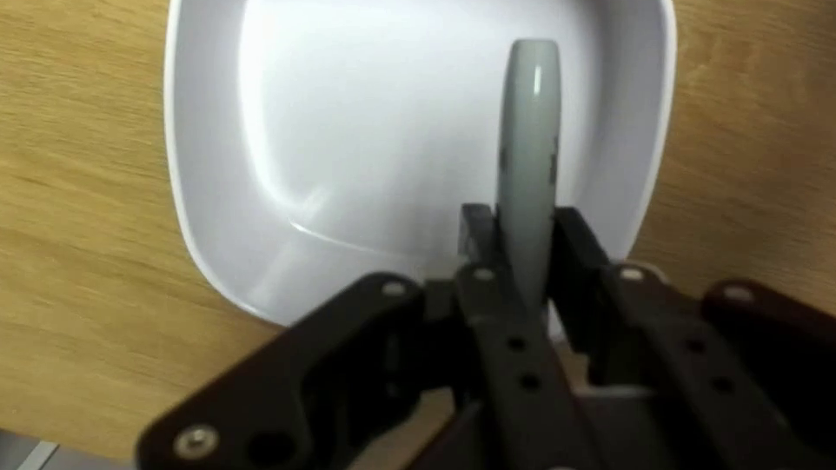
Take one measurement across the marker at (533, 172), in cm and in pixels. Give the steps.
Real span ≈ 1.4 cm
Opposite edges: (498, 170), (556, 174)
Span in pixels = √((556 - 498)² + (174 - 170)²) = 58 px
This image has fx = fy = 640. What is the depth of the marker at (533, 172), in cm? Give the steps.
Distance = focal length · real span / span in pixels = 640 · 1.4 / 58 = 15.4 cm
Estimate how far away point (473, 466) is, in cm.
8.2
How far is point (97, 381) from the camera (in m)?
0.37
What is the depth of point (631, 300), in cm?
11.9
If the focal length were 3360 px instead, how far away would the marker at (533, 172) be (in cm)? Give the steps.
Distance = focal length · real span / span in pixels = 3360 · 1.4 / 58 = 81.1 cm
